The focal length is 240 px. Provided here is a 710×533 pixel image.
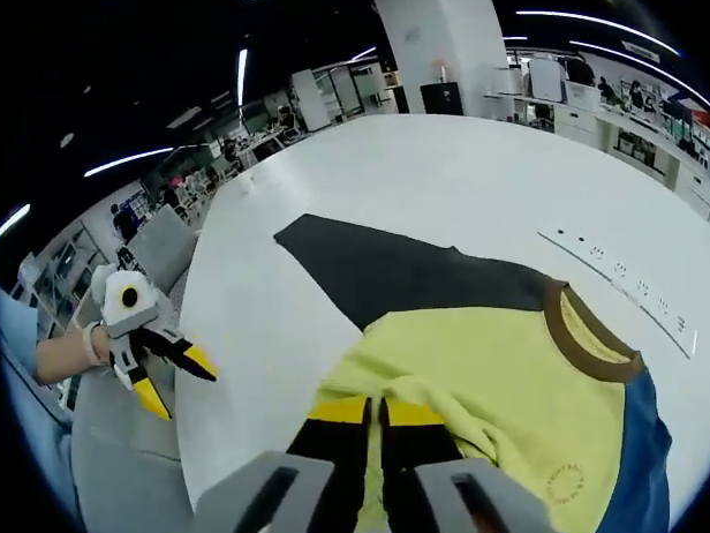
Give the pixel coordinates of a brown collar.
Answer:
(588,333)

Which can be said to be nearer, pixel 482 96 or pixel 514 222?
pixel 514 222

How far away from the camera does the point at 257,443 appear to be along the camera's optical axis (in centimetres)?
18.0

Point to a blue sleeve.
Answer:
(641,472)

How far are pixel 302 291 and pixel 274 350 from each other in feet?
0.292

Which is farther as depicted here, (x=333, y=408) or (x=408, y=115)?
(x=408, y=115)

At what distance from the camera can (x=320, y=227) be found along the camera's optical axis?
1.403 ft

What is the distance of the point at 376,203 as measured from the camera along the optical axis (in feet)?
1.413

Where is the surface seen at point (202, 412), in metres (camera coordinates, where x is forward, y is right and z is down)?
(0.221, -0.198, 0.177)

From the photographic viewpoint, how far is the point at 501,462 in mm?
101

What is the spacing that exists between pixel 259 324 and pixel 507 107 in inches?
115.26

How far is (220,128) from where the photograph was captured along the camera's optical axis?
4.706m

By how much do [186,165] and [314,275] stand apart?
6.570 meters

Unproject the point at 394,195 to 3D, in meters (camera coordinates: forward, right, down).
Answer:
(0.433, 0.072, -0.132)

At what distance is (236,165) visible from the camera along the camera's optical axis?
14.748 ft

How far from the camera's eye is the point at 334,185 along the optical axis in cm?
57.0

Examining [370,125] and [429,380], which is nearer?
[429,380]

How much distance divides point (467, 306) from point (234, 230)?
591mm

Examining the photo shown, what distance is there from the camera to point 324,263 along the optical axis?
347 mm
